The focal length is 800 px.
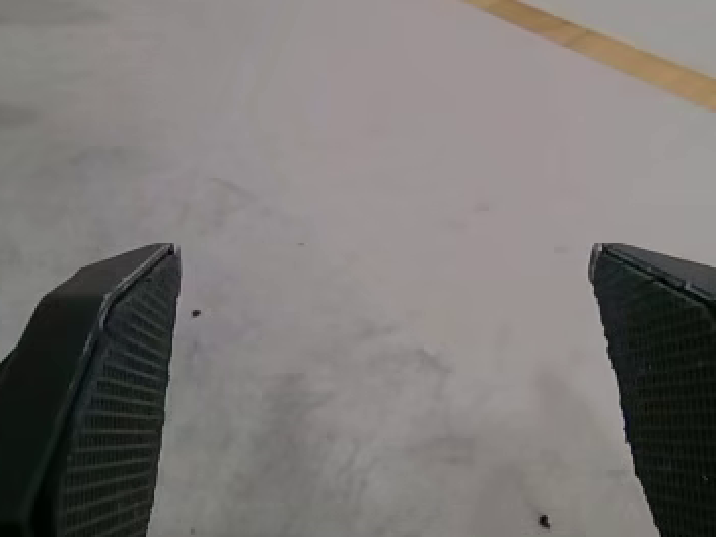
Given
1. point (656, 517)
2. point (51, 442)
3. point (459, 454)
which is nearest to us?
point (51, 442)

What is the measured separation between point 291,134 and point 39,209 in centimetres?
8.2

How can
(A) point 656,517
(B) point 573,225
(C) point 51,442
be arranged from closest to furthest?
(C) point 51,442
(A) point 656,517
(B) point 573,225

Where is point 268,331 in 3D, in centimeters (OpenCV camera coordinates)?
(-2.2, 1.5, 19.5)

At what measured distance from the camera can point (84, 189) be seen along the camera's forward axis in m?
0.234

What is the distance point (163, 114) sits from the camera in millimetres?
266

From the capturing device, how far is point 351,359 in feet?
0.622

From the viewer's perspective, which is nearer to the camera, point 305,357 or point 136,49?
point 305,357

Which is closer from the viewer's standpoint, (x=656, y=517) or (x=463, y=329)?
(x=656, y=517)

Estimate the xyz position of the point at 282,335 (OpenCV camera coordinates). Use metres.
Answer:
(-0.018, 0.016, 0.194)

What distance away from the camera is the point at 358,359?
190mm

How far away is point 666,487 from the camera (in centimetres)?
8.8

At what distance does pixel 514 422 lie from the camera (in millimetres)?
178

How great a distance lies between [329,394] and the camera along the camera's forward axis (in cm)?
18.2

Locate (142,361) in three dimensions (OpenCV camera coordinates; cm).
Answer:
(-2.3, 1.0, 8.4)

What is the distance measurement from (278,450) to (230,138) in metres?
0.120

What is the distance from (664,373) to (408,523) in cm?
8.6

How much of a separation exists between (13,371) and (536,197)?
0.621ft

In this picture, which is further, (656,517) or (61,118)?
(61,118)

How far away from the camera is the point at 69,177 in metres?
0.238

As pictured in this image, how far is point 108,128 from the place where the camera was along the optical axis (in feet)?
0.847

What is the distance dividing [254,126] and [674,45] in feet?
0.559
